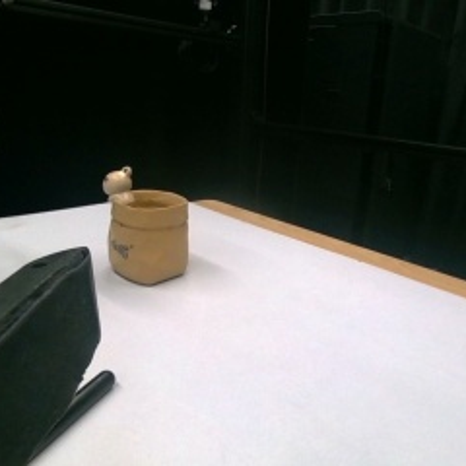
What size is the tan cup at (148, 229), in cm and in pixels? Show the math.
True span ≈ 9.7 cm
Edges: (148, 191), (148, 284)
Span in pixels = 284 - 191 = 93 px
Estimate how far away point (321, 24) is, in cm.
157.5
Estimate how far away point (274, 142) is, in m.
1.619
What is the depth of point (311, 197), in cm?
171.4
